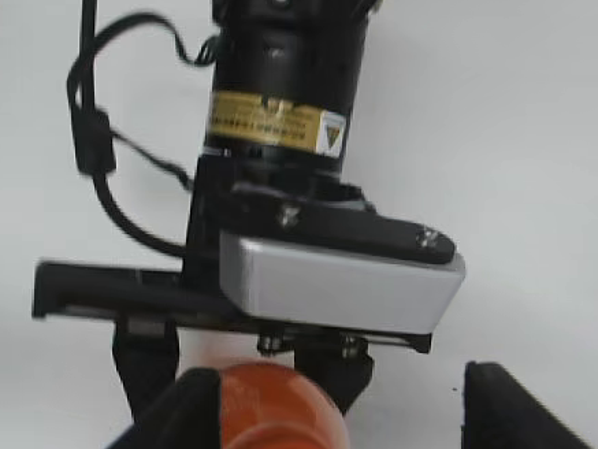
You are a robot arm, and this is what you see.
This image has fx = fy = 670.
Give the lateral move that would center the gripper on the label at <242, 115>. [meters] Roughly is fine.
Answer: left: 0.03 m
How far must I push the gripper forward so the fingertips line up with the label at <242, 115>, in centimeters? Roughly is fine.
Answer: around 14 cm
